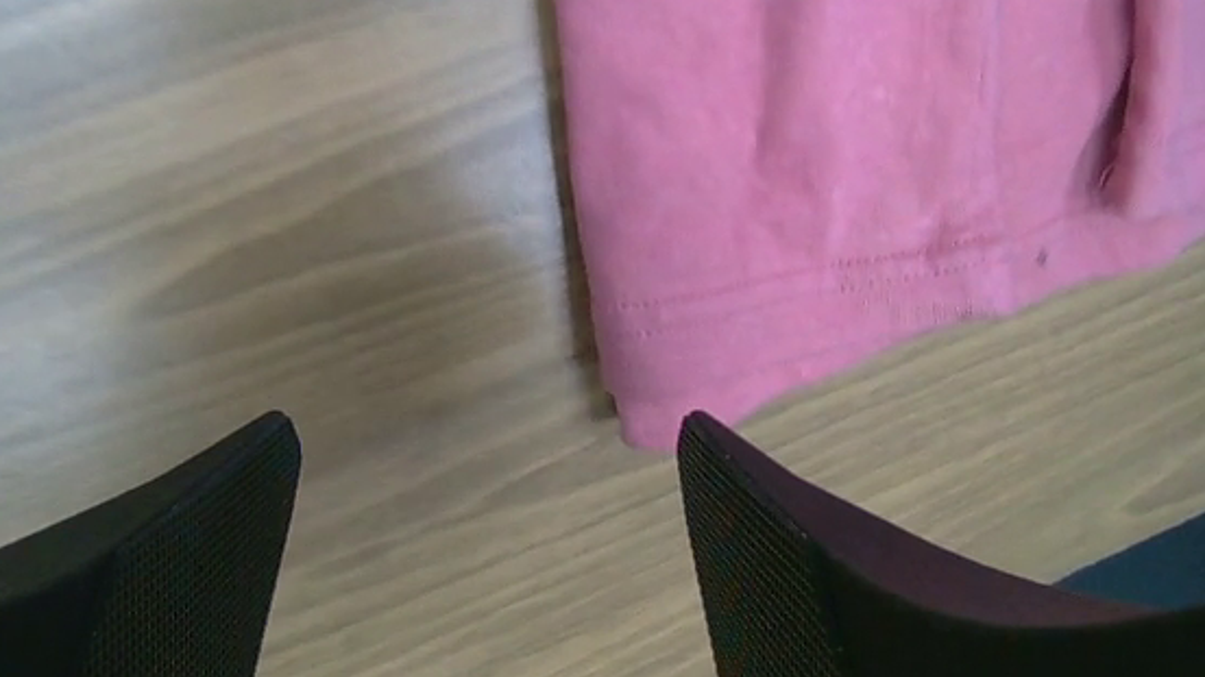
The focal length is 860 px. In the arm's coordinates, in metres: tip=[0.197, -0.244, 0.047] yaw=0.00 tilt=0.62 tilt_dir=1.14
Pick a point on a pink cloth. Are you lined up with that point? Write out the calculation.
Pink cloth: pixel (887, 33)
Spot straight below the gripper: (440, 347)
Gap right in the image ≈ 0.101 m
Gap up in the image ≈ 0.064 m
Image right, in the arm's axes = (cos(yaw), sin(yaw)) = (cos(0.00), sin(0.00)) = (1.000, 0.000)
Image up, in the arm's axes = (-sin(yaw), cos(yaw)) = (0.000, 1.000)
Move = gap right × image right + gap up × image up = 0.101 × (1.000, 0.000) + 0.064 × (0.000, 1.000) = (0.101, 0.064) m
New position = tip + move = (0.197, -0.244) + (0.101, 0.064) = (0.298, -0.180) m
Length of the move = √(0.101² + 0.064²) = 0.120 m
Lined up (within 0.02 m)? 0.120 ≥ 0.02, so no
